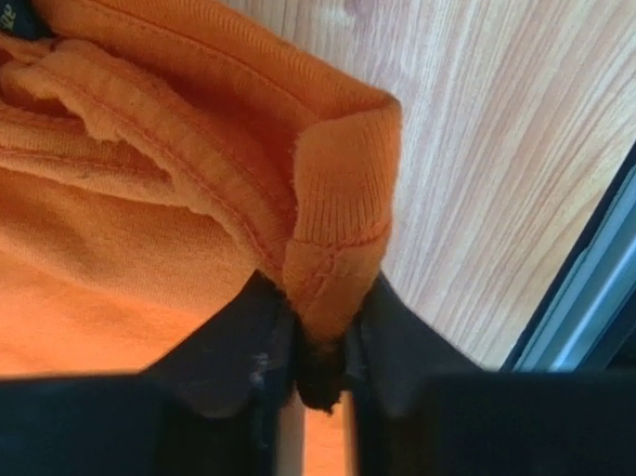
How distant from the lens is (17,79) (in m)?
0.140

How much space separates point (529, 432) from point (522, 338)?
0.248m

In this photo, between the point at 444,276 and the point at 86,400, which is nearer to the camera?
the point at 86,400

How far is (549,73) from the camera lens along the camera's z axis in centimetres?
17.3

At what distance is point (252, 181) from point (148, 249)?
0.124 ft

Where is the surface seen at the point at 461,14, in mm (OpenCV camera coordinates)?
(33, -52, 158)

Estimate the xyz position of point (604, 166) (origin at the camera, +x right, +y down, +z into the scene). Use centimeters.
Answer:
(8.3, -2.1, 19.9)

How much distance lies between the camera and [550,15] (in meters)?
0.160

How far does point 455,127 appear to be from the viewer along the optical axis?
18.4 centimetres

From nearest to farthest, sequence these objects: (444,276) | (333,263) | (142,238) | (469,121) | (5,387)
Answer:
(5,387) < (333,263) < (142,238) < (469,121) < (444,276)

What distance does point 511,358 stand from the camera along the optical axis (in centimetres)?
27.9

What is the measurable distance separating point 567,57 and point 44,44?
12.2 centimetres

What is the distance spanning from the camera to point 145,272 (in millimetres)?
162

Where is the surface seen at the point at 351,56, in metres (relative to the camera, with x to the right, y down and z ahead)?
(0.008, -0.044, 0.165)

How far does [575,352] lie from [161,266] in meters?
0.181

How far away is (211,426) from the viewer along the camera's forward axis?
4.9 cm

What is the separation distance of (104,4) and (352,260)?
73mm

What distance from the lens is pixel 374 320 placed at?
0.100m

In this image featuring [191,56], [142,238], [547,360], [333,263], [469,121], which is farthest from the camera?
[547,360]

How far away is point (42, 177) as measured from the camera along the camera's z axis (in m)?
0.157

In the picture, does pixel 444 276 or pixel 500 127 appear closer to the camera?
pixel 500 127

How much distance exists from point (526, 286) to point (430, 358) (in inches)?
6.49

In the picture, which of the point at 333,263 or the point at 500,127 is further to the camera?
the point at 500,127
